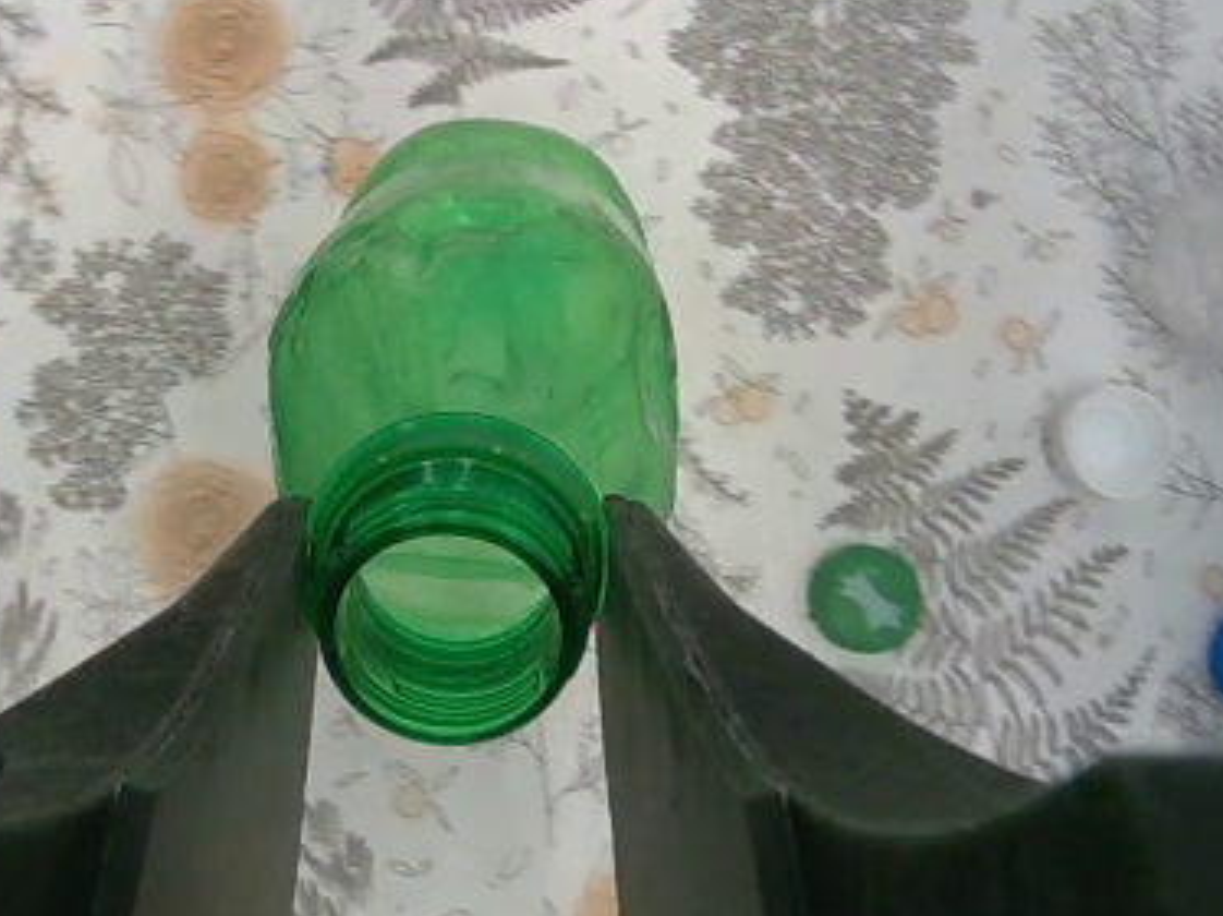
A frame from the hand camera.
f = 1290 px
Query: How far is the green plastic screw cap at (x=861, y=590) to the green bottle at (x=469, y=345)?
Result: 23.7 cm.
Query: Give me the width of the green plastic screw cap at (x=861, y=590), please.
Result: 3.0 cm.
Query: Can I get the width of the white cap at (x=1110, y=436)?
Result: 3.5 cm.
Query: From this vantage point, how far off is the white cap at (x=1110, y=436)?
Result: 36.5 cm.
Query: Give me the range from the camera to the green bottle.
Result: 15.2 cm.
